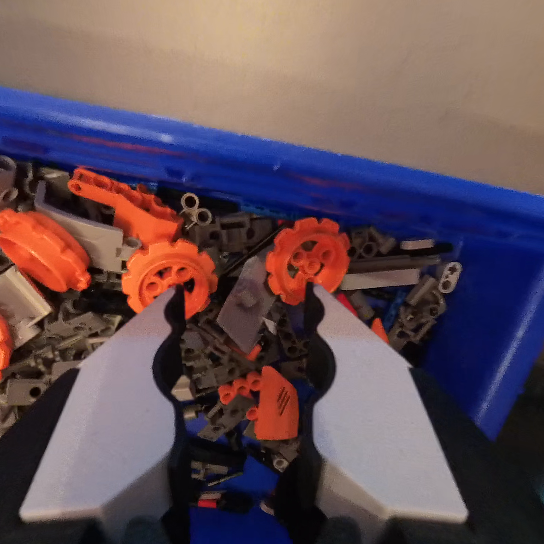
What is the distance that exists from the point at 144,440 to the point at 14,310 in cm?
12.3

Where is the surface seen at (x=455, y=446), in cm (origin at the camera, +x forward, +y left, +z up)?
(7.1, -3.5, -3.4)

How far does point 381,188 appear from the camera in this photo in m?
0.085

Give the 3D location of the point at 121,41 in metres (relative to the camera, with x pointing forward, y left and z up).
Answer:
(0.158, 0.061, 0.089)

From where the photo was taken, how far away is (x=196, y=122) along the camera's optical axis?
0.551 ft

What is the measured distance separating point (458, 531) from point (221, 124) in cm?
16.2

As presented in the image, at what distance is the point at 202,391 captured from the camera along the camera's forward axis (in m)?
0.188

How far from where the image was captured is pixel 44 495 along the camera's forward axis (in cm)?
5.6

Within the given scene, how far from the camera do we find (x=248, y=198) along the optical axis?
0.499 ft

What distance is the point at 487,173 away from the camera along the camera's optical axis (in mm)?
189

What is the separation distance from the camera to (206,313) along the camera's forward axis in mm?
170

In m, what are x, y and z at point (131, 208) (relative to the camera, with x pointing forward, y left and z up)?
(0.147, 0.056, 0.023)

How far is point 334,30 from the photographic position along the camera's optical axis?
0.168 meters

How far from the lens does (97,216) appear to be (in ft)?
0.516
